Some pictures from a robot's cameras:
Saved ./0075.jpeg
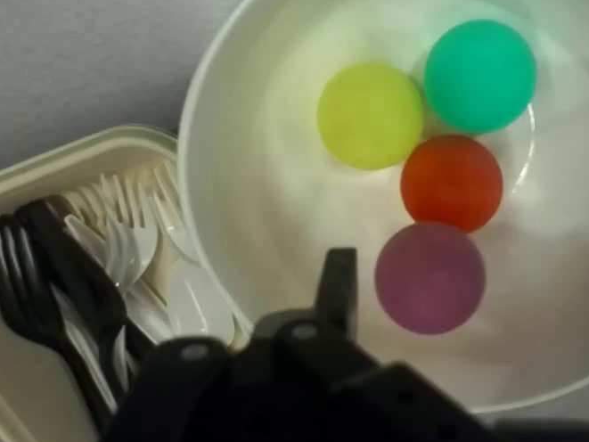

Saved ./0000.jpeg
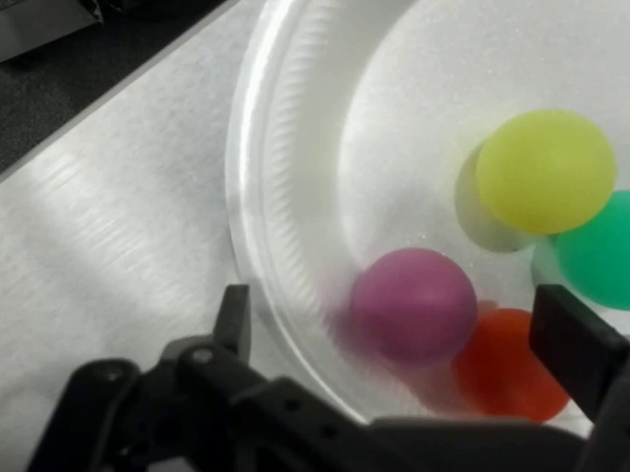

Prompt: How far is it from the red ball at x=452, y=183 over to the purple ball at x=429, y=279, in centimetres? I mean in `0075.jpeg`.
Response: 4.0

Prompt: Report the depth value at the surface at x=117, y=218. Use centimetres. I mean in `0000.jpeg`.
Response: 18.4

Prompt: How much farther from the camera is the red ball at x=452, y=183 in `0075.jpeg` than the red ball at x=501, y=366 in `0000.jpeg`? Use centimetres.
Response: 6.6

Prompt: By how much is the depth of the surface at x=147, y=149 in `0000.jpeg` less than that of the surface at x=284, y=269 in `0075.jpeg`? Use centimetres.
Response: 7.5

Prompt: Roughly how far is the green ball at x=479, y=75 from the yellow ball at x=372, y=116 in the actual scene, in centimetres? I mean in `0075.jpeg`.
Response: 4.2

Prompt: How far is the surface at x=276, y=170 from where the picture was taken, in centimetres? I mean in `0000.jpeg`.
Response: 17.1

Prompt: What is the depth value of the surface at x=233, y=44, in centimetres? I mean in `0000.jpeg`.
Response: 17.4

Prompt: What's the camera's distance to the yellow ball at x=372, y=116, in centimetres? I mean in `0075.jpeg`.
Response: 23.7

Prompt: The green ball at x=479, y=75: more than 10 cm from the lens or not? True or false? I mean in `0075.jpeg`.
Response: true

